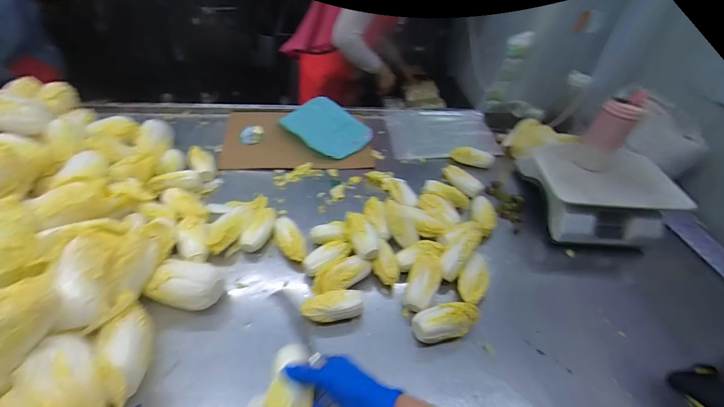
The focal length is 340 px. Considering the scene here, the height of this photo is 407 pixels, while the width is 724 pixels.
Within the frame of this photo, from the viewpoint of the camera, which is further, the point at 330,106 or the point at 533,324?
the point at 330,106

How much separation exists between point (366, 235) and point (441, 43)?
4.652 feet

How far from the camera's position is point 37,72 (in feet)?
4.002

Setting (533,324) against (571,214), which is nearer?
(533,324)

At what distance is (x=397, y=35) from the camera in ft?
5.806

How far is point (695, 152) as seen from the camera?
81.1 cm

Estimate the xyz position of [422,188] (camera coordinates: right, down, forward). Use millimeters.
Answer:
(156, -38, 875)

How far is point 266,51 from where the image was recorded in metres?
2.378

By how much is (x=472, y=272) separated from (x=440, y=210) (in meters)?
0.181

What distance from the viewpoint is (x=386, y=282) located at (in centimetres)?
67.0

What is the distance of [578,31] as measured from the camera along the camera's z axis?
103.4 cm

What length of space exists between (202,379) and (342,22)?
42.75 inches

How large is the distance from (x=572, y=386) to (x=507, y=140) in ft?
2.238

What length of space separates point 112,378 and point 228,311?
7.81 inches

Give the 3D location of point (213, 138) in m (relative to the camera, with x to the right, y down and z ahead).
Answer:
(-0.444, -0.193, 1.011)

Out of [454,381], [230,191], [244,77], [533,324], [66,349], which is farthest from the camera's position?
[244,77]

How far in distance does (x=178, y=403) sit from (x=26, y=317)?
0.768 ft

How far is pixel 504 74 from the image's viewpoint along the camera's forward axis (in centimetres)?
112.8

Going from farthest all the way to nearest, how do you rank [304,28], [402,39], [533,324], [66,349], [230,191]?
[402,39] → [304,28] → [230,191] → [533,324] → [66,349]

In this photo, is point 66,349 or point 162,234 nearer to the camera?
point 66,349

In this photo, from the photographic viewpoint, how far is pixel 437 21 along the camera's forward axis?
1.681 meters

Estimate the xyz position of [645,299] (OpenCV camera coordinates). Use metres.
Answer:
(0.746, 0.253, 0.891)

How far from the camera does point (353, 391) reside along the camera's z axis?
0.400 m
